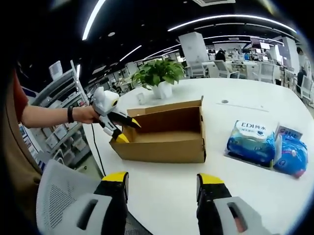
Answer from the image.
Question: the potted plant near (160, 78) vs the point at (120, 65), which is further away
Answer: The point at (120, 65)

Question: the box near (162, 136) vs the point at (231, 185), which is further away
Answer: The box near (162, 136)

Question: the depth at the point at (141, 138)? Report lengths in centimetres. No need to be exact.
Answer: 42 cm

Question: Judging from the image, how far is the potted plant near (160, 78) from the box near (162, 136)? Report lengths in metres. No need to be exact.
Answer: 0.44 m

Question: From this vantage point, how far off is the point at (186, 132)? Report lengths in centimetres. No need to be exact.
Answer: 36 cm

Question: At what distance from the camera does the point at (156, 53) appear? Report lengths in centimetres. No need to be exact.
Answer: 510 cm

